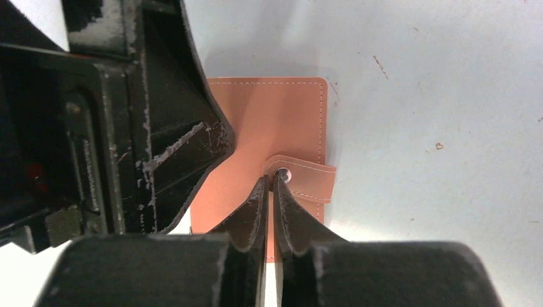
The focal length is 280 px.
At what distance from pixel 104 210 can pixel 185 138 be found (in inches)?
1.50

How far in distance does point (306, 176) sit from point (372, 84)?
0.066 metres

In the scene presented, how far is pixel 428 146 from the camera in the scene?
161mm

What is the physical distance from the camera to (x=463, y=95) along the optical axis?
0.156 m

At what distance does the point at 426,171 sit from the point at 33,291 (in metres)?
0.281

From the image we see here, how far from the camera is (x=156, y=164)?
0.077m

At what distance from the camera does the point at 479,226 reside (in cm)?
16.6

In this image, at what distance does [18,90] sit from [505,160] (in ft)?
0.718

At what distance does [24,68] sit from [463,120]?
192 mm

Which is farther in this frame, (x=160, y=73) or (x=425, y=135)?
(x=425, y=135)

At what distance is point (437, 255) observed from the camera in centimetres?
3.2

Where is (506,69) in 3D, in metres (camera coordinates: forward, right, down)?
(0.152, 0.130, -0.047)

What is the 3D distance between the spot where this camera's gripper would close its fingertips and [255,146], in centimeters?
2.2

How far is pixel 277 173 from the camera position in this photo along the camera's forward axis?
149 mm

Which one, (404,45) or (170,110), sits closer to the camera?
(170,110)

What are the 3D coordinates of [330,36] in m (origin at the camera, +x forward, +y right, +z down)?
(0.157, 0.032, -0.067)

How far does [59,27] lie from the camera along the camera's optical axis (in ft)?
0.548

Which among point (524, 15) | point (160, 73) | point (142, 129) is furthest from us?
point (524, 15)

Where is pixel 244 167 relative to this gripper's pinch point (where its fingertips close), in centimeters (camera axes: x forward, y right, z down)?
(0.5, -1.5, -0.9)

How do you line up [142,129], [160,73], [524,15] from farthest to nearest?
[524,15]
[160,73]
[142,129]

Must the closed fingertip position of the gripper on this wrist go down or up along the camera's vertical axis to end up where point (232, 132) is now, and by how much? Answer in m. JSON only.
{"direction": "up", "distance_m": 0.028}

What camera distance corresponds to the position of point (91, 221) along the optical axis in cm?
6.7

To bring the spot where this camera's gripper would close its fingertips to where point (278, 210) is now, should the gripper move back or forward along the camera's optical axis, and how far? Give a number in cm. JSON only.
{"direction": "back", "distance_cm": 5.0}

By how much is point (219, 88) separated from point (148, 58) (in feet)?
0.238

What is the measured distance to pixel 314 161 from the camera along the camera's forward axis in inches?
6.10

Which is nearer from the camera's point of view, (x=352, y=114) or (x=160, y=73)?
(x=160, y=73)

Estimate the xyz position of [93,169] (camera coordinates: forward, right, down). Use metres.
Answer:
(0.061, -0.040, 0.004)
